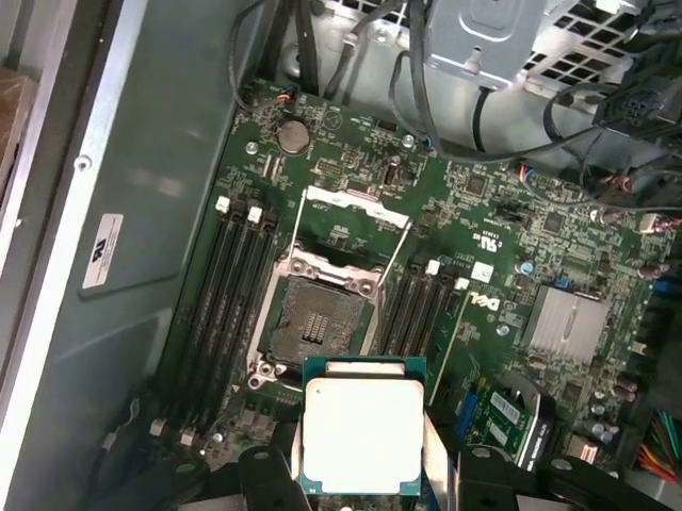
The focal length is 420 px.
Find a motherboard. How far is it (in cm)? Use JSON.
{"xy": [348, 242], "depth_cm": 28.0}
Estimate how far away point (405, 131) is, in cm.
27.8
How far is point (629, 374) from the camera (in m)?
0.290
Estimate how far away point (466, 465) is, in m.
0.099
